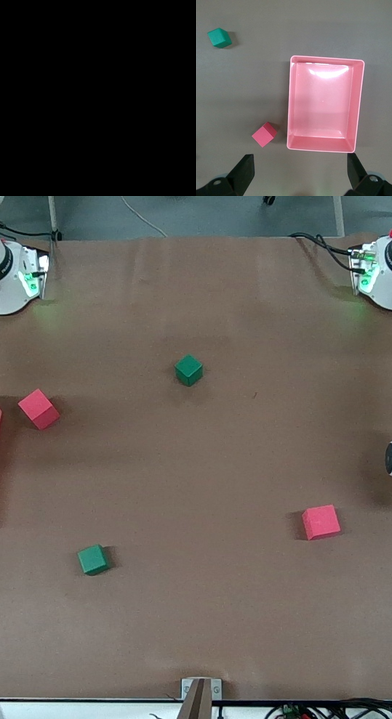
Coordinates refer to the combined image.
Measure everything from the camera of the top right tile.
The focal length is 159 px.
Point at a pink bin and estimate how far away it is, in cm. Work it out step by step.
Position in the image: (358, 101)
Edge pixels: (288, 102), (359, 107)
Apparent size = √((359 − 288)² + (107 − 102)²) = 71 px
Physical size ≈ 24.4 cm
Distance = focal length × physical size / apparent size = 159 × 24.4 / 71 = 54.6 cm
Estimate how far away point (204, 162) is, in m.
0.67
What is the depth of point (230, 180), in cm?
11.2
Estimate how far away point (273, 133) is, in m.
0.61
